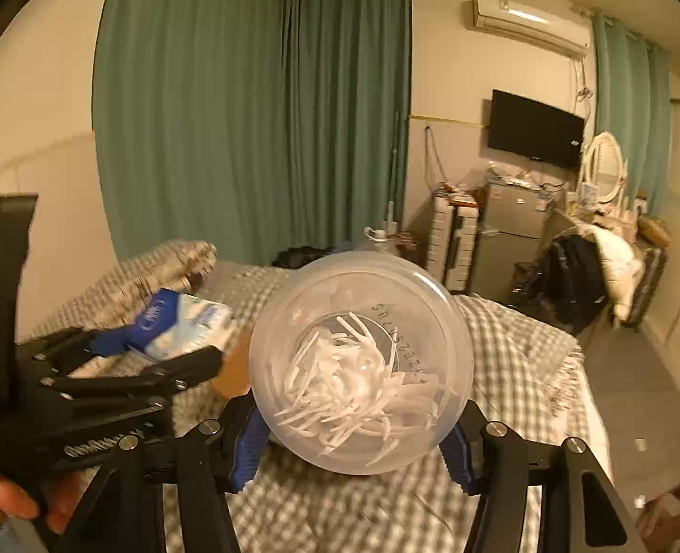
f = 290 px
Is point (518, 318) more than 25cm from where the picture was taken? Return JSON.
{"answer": true}
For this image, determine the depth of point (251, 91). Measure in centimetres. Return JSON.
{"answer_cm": 148.9}
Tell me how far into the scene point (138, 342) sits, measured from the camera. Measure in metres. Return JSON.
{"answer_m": 0.156}
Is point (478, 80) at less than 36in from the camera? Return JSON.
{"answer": false}
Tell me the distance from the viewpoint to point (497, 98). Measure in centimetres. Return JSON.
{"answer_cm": 145.5}
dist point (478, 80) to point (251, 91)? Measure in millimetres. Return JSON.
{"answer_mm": 1488}
